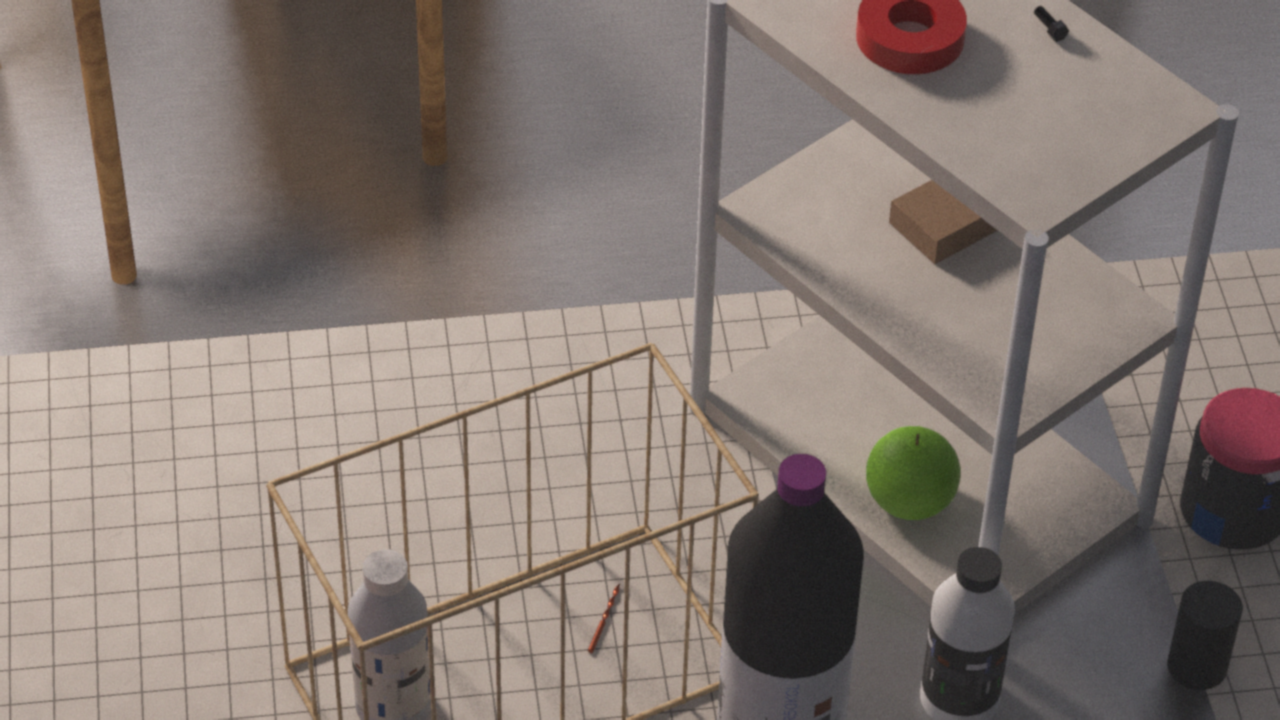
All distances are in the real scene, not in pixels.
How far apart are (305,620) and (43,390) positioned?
0.40 m

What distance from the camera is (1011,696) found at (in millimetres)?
2312

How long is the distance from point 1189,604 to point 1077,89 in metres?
0.39

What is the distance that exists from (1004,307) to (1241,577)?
0.30 meters

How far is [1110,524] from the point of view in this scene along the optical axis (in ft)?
7.87

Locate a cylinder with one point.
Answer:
(1204, 635)

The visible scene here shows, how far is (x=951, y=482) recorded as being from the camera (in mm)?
2364

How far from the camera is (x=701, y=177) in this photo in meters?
2.31

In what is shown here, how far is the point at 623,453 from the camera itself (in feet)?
8.07

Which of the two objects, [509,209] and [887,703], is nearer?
[887,703]

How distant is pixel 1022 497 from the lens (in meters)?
2.41

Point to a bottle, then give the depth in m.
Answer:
[790, 603], 2.070 m

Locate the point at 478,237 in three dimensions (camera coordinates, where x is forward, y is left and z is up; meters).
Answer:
(3.595, 0.178, 0.135)

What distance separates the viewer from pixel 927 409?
2471 mm

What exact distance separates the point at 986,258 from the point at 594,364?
291 mm

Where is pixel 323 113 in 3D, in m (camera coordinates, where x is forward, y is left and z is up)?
(3.725, 0.361, 0.281)

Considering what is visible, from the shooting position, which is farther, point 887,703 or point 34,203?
point 34,203

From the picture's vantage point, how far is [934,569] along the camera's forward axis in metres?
2.37

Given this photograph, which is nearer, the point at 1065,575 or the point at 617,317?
the point at 1065,575
